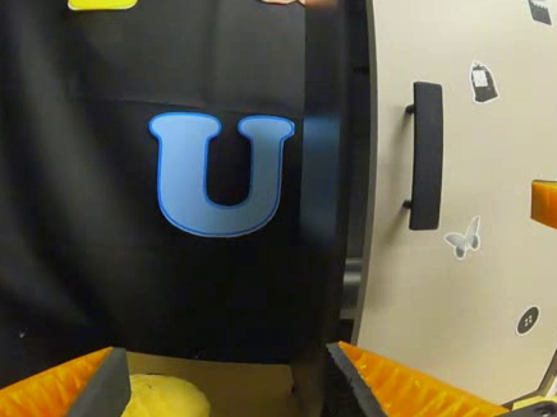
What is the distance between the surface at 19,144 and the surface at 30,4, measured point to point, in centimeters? About 40.5 centimetres.
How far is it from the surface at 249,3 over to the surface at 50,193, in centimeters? About 68.8 centimetres.
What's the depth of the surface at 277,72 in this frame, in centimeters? About 86.4 centimetres.
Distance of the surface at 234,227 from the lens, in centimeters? About 88.3 centimetres.
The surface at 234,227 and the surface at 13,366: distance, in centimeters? About 72.6 centimetres.
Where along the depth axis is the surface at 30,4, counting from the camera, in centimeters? About 74.0 centimetres.
